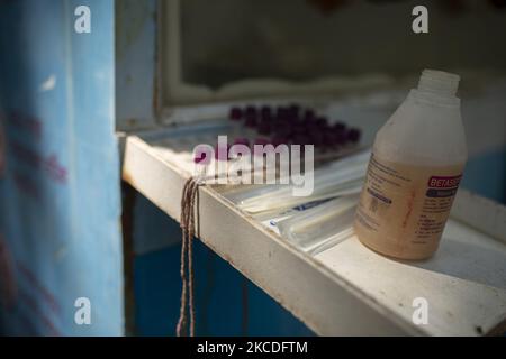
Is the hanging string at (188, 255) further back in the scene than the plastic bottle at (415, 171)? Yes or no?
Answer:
yes
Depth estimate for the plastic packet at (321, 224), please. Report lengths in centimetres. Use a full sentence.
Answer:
The z-distance from the camera to the plastic packet at (321, 224) is 54.4 centimetres.
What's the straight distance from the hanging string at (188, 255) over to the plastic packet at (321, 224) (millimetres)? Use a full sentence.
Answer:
The Euclidean distance from the hanging string at (188, 255) to the plastic packet at (321, 224) measures 117 millimetres.
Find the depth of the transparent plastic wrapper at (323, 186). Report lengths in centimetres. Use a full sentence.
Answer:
The transparent plastic wrapper at (323, 186) lies at roughly 59.6 centimetres from the camera.
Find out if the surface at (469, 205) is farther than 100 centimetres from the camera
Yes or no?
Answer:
no
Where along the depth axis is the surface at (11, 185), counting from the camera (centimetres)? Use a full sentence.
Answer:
In camera coordinates, the surface at (11, 185) has a depth of 88.6 centimetres.
